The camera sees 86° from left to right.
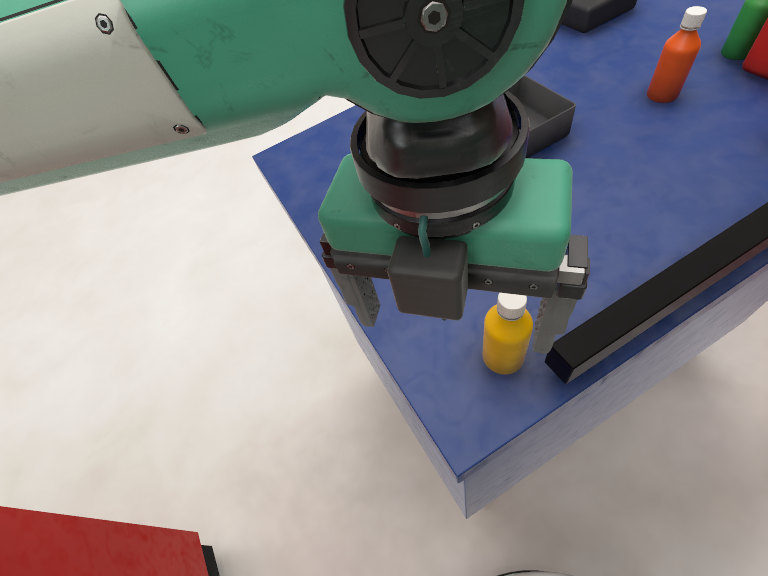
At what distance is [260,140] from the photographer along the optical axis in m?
2.344

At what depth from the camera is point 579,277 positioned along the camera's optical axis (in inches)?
7.66

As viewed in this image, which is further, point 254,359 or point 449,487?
point 254,359

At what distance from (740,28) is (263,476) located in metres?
1.513

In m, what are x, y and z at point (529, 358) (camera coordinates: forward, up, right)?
(0.443, -0.076, 0.156)

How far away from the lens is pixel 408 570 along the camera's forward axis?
3.621 feet

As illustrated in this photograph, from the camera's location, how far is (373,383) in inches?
55.72

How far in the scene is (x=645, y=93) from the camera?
2.129ft

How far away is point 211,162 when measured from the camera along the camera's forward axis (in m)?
2.305

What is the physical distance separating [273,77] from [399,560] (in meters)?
1.288

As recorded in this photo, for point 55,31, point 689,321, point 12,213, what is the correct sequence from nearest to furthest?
1. point 55,31
2. point 689,321
3. point 12,213

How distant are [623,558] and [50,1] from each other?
138.6 centimetres

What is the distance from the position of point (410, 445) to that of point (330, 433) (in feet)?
0.868

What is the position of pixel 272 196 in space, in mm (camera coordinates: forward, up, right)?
(2054, 455, -555)

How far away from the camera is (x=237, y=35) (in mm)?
100

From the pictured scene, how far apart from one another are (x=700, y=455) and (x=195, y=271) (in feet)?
6.363

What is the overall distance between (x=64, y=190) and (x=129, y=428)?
5.579ft

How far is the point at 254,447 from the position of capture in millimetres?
1361

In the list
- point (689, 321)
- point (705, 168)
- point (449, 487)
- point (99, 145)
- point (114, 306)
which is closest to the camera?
point (99, 145)

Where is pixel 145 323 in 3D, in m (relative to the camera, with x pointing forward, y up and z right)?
(1.737, -0.149, -1.004)

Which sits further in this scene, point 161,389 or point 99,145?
point 161,389

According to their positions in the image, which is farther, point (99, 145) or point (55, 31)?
point (99, 145)

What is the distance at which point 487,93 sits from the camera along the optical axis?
11.3 cm
